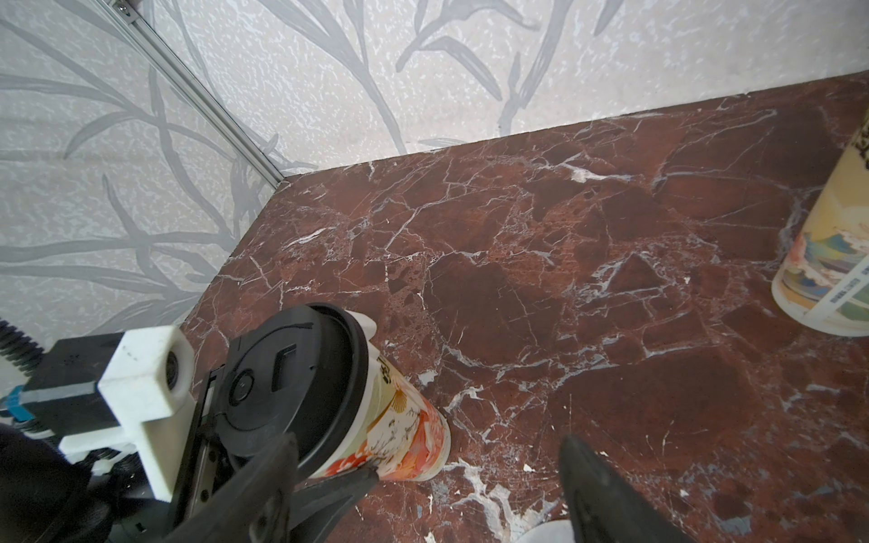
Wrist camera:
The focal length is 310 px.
Q: Give the horizontal offset in the image from the fingertips to the black lid. Give it in inches. Positive means right.
A: -2.5
Q: What is the remaining forward travel for the fingers to reach the black lid? Give it in inches.
A: 2.0
